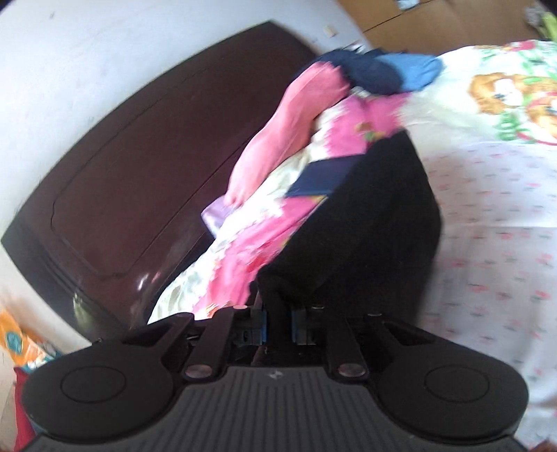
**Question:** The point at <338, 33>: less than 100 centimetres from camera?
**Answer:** no

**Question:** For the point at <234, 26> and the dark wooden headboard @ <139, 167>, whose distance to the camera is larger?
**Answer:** the point at <234, 26>

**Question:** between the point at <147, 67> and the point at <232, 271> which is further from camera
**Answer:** the point at <147, 67>

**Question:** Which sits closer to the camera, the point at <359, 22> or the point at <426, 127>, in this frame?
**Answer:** the point at <426, 127>

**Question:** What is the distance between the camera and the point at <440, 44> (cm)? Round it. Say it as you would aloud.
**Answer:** one hundred twenty-four centimetres

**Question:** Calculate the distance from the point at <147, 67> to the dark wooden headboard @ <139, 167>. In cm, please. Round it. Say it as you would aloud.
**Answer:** forty-seven centimetres

